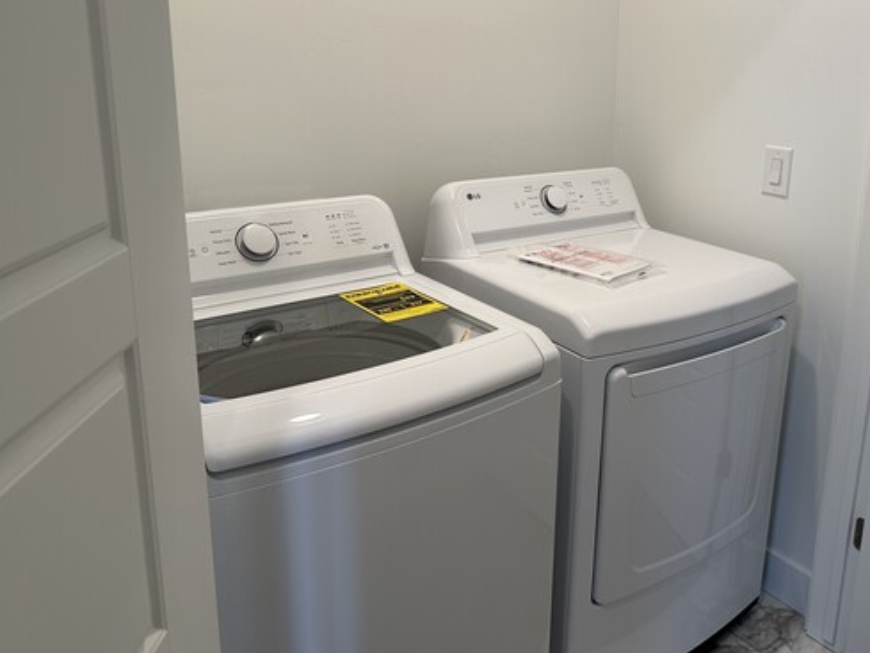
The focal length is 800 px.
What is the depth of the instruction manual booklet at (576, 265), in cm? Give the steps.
Edge pixels: (530, 250), (643, 274)
True size ≈ 25.9 cm
Size in pixels = √((643 − 530)² + (274 − 250)²) = 116 px
Depth = focal length × true size ÷ size in pixels = 800 × 25.9 ÷ 116 = 178.6 cm
